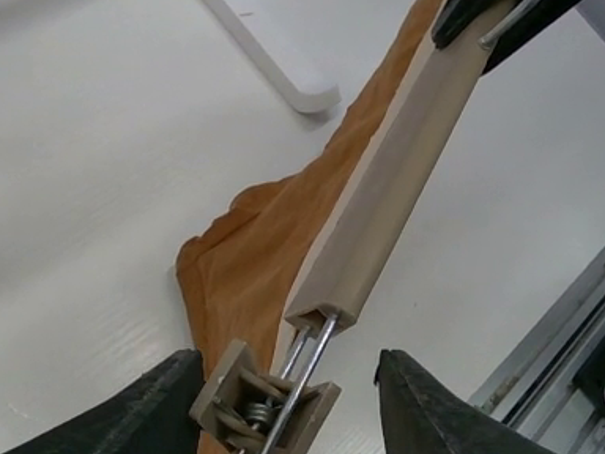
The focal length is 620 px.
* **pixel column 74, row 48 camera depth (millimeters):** 454
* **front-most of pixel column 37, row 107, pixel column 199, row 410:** pixel column 199, row 410
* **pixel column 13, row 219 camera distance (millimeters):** 387
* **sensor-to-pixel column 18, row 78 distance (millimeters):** 429
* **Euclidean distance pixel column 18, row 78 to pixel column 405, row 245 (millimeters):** 299
